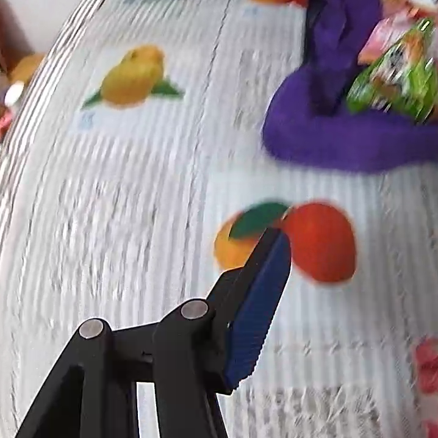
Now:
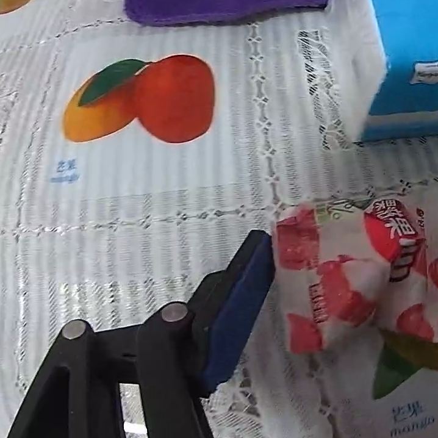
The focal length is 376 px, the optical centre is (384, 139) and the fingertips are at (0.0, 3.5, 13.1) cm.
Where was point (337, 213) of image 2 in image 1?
out of view
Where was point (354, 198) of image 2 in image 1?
out of view
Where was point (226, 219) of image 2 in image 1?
[370, 349]
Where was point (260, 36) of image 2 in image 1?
[388, 187]
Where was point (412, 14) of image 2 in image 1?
out of view
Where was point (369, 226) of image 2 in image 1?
out of view
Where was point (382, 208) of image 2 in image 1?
out of view
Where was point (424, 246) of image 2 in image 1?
out of view
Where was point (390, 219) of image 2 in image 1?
out of view
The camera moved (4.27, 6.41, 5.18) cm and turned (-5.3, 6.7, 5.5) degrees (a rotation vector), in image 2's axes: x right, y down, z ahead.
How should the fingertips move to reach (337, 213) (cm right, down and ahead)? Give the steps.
Same point in image 1: out of view, so can't triangulate
Depth by eye ≈ 12.1 cm
Right of the camera = (x - centre x) × depth / focal length = (337 - 384) × 12.1 / 376 = -1.5 cm
Down from the camera = (y - centre y) × depth / focal length = (213 - 139) × 12.1 / 376 = 2.4 cm
From the fingertips = (right, down, depth) - fingertips = (-1.5, 2.4, 12.1) - (0.0, 3.5, 13.1) = (-1.5, -1.1, -1.0) cm
If I closed now, would that point be between the fingertips? maybe
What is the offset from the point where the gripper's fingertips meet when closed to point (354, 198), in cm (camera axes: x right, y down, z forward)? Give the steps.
Same point in image 1: out of view, so can't triangulate
Depth by eye ≈ 15.3 cm
Right of the camera = (x - centre x) × depth / focal length = (354 - 384) × 15.3 / 376 = -1.2 cm
Down from the camera = (y - centre y) × depth / focal length = (198 - 139) × 15.3 / 376 = 2.4 cm
From the fingertips = (right, down, depth) - fingertips = (-1.2, 2.4, 15.3) - (0.0, 3.5, 13.1) = (-1.2, -1.1, 2.2) cm
If I closed now, would that point be between the fingertips? no
